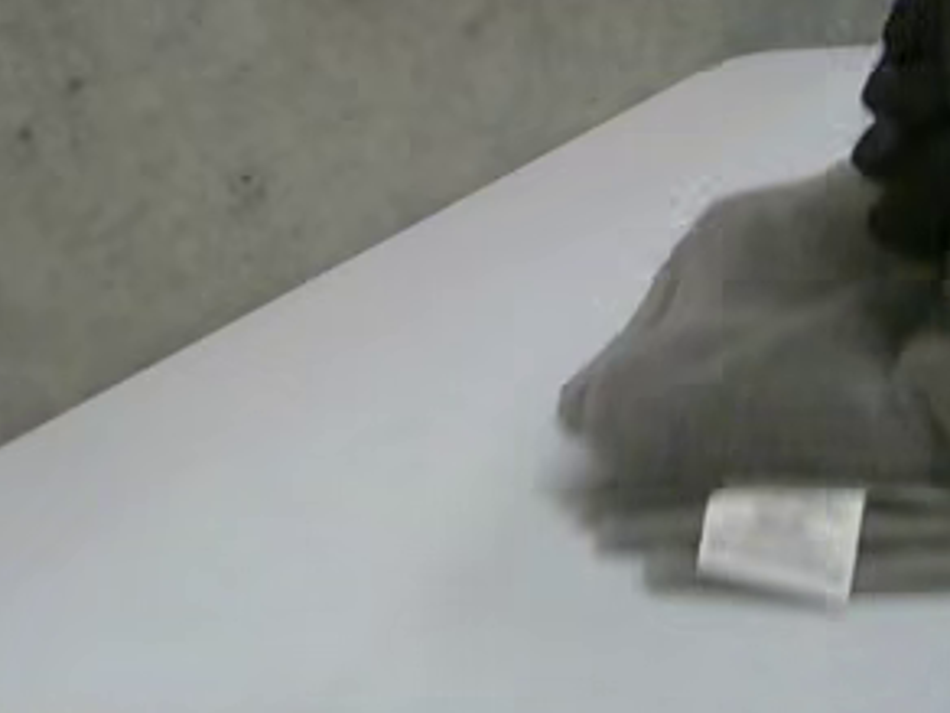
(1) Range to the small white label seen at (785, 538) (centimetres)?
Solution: 39.0
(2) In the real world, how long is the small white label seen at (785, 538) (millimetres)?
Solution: 50
